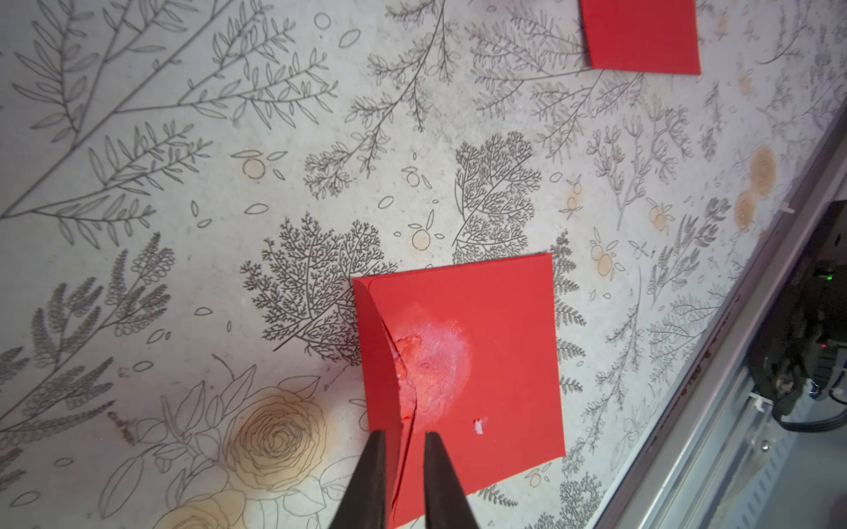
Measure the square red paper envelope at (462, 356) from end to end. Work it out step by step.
Physical size ≈ 10.6 cm
Edge pixels: (451, 266), (479, 489)
Size in the image = √((479 - 451)² + (489 - 266)²) = 225 px
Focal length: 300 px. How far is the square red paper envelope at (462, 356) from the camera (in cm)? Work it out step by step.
Distance = focal length · physical size / size in the image = 300 · 10.6 / 225 = 14.1 cm
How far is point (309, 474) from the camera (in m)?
0.120
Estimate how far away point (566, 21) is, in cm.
15.6
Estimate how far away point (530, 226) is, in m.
0.155
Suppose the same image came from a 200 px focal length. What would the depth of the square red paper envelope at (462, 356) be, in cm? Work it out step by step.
Distance = focal length · physical size / size in the image = 200 · 10.6 / 225 = 9.4 cm
